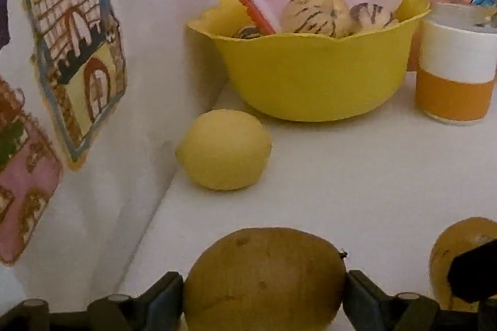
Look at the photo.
How wide does the hand have to open to take the yellow lemon located at (226,150)? Roughly is fine. Spell it out.
six centimetres

How far from the camera would you say the yellow lemon located at (226,150) is? Roughly is fine. Spell it out.
twenty-four centimetres

the yellow bowl or the large brown oval fruit located at (264,291) nearer to camera
the large brown oval fruit

